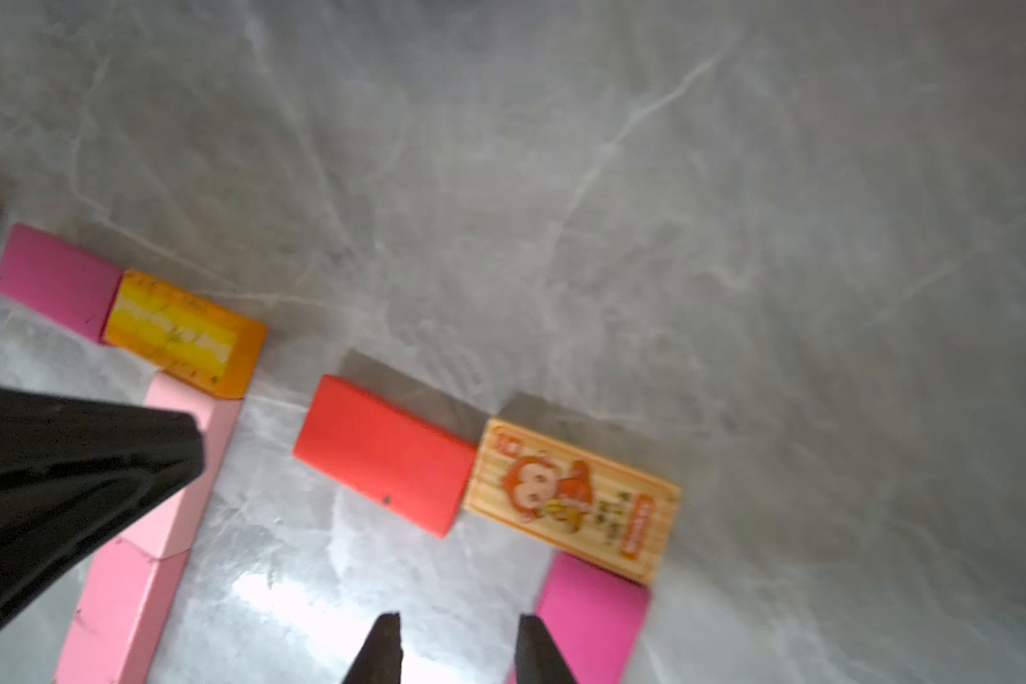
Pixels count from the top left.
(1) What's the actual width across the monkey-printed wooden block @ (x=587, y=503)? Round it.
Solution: Just about 3 cm.
